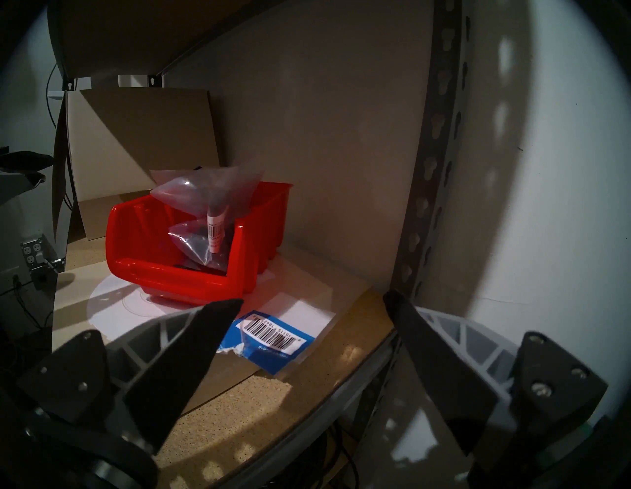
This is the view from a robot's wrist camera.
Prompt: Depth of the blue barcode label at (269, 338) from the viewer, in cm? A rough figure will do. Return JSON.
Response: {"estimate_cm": 15}

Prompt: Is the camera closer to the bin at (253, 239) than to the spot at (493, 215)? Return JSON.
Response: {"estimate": true}

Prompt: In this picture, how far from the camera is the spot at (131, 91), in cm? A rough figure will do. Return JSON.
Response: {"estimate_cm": 33}

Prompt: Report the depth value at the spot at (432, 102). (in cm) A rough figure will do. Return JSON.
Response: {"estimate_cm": 19}

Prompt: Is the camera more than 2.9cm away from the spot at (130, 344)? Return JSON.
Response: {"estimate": true}

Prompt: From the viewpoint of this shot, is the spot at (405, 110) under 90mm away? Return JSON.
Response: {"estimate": false}

